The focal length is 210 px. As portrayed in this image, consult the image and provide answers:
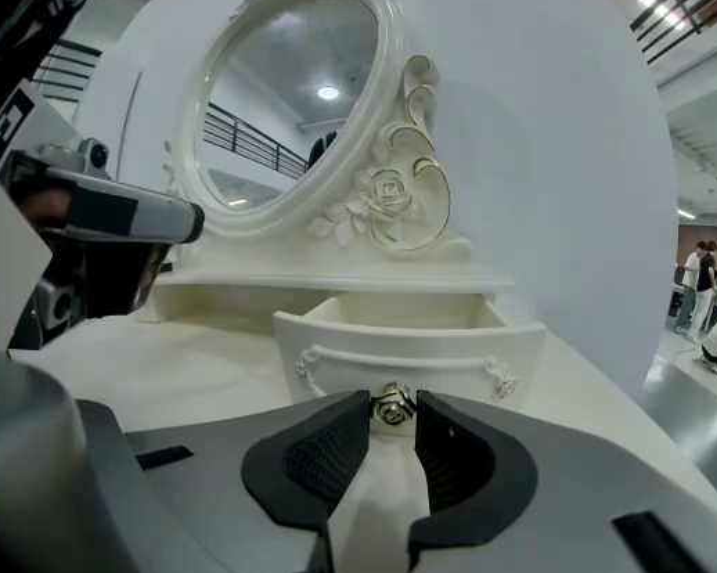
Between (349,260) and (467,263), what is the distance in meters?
0.17

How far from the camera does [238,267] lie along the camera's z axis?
361 millimetres

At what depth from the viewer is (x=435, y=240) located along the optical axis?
25.5cm

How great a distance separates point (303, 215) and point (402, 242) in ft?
0.50

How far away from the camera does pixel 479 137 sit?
21.9 cm

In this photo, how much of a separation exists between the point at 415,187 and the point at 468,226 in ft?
0.28

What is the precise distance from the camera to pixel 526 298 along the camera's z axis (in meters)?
0.25

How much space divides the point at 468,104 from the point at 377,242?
239mm

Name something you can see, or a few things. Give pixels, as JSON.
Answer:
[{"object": "oval carved mirror", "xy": [291, 107]}]

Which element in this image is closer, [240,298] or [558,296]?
[558,296]

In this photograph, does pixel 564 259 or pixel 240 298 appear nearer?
pixel 564 259

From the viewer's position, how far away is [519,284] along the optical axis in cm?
24.5

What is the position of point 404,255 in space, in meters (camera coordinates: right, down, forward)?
(0.061, -0.042, 0.272)

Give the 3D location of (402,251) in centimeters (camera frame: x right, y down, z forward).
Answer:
(5.8, -4.7, 27.2)

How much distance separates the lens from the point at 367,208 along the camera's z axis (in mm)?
277

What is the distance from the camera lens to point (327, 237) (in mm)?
312

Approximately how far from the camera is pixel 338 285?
173 millimetres

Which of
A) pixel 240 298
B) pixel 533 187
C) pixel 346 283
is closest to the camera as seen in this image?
pixel 346 283
